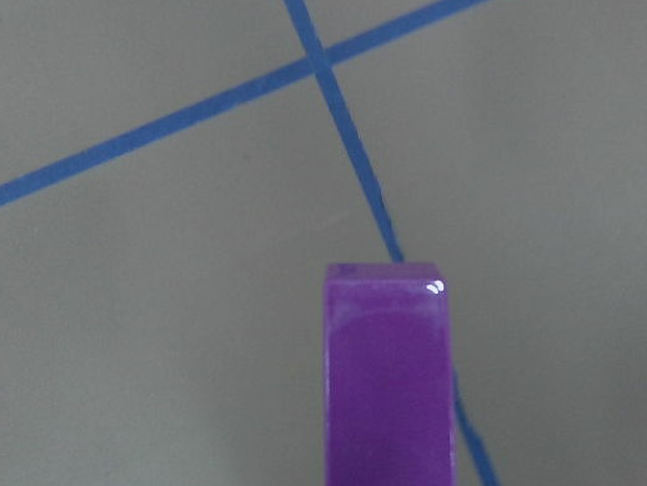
distance camera to the spot at [247, 29]: 30.7 centimetres.
the spot at [129, 422] camera range: 32.6 centimetres.
far object the spot at [68, 306] vs the spot at [407, 271]: The spot at [68, 306].
distance from the spot at [68, 306] to the spot at [570, 84]: 30.3 centimetres.
distance the spot at [247, 29] to the spot at [129, 422]: 22.3 centimetres.
dist the spot at [18, 341] to the spot at [375, 245]: 19.9 centimetres.
depth at the spot at [18, 341]: 31.7 centimetres.
